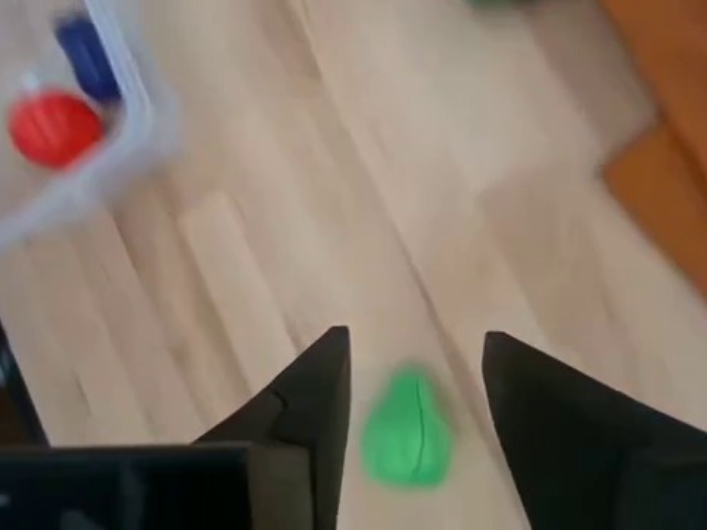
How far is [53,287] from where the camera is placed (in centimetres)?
37.6

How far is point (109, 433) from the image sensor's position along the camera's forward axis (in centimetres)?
36.5

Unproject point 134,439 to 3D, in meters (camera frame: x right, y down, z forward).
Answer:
(-0.163, 0.130, 0.357)

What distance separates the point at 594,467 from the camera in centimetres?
6.4

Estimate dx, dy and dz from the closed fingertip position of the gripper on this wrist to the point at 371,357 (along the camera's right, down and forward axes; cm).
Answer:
(-0.2, 3.6, 18.0)

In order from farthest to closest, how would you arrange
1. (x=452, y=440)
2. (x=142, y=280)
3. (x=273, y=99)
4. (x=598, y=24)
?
(x=142, y=280) → (x=273, y=99) → (x=452, y=440) → (x=598, y=24)

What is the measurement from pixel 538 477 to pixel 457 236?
0.197 metres

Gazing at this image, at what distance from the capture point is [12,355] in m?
0.397

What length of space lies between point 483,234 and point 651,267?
0.085m

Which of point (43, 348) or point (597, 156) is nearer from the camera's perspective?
point (597, 156)

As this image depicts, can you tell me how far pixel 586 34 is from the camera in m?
0.240

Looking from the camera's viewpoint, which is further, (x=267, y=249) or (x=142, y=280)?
(x=142, y=280)

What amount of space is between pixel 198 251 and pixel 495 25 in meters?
0.230

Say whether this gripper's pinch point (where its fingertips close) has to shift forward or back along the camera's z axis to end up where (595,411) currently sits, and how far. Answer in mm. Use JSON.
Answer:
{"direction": "back", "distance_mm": 42}

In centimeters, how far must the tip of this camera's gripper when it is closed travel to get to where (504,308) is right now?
16.8

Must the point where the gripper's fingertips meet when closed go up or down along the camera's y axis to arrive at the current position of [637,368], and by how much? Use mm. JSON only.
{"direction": "down", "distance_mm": 34}

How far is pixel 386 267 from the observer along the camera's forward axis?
11.14 inches

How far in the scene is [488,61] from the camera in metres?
0.258

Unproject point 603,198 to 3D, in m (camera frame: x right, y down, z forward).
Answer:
(0.128, -0.034, 0.241)

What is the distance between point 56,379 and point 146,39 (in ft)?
0.880

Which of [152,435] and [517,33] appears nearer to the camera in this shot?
[517,33]

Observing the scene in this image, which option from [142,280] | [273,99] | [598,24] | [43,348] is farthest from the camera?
[43,348]

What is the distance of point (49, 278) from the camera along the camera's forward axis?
0.377 meters

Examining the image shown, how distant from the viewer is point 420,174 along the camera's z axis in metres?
0.274

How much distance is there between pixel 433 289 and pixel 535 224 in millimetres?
66

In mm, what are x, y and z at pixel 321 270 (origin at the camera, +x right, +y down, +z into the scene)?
(-19, 3, 298)

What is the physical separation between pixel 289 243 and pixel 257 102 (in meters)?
0.093
